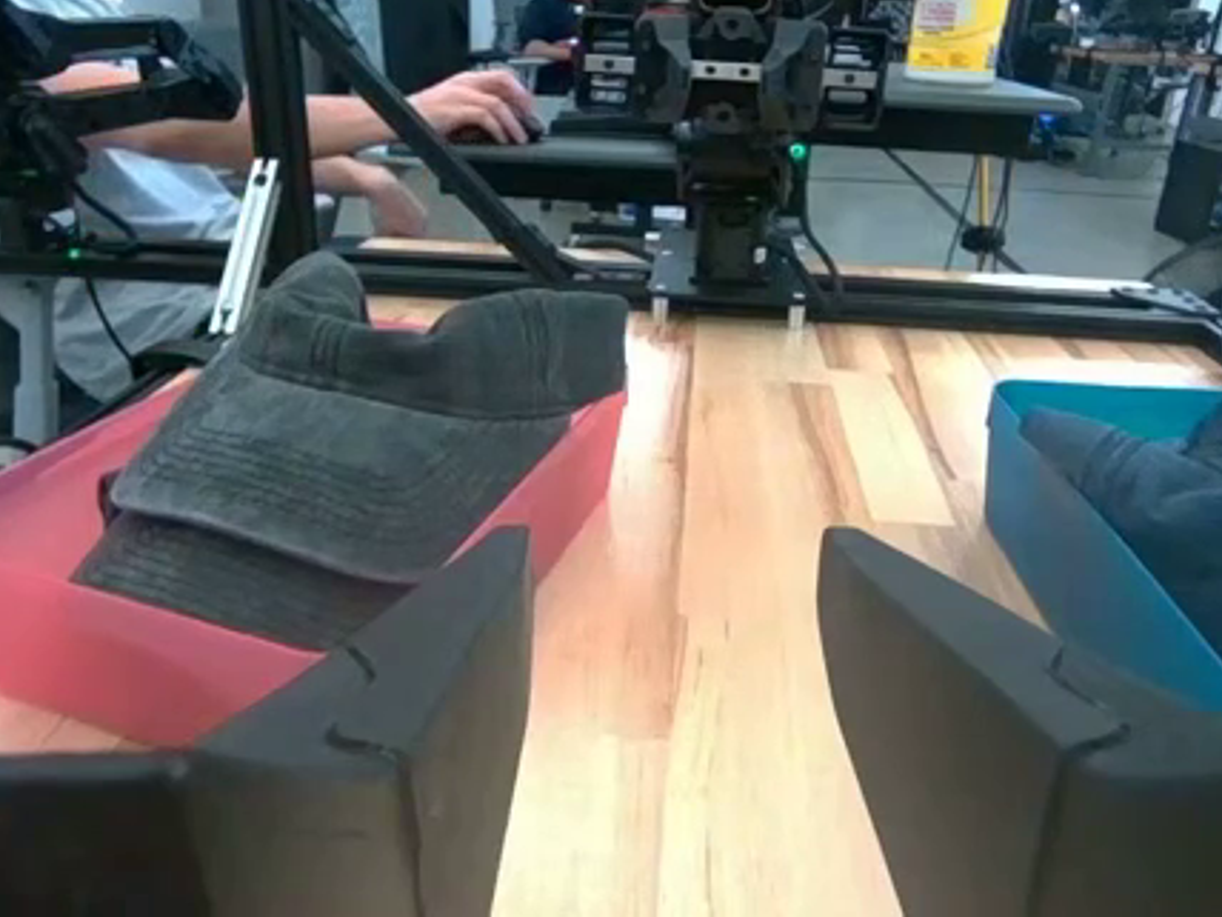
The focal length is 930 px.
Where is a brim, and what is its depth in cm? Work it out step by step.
Location: (341, 478)
Opposite edges: (151, 440), (496, 504)
Size in the image = √((496 - 151)² + (504 - 440)²) = 351 px
Physical size ≈ 12.2 cm
Depth = focal length × physical size / size in the image = 930 × 12.2 / 351 = 32.3 cm
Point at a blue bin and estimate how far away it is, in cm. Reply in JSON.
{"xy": [1103, 601], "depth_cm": 32.9}
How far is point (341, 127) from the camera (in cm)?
79.0
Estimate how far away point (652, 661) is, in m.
0.358
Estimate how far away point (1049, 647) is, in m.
0.074
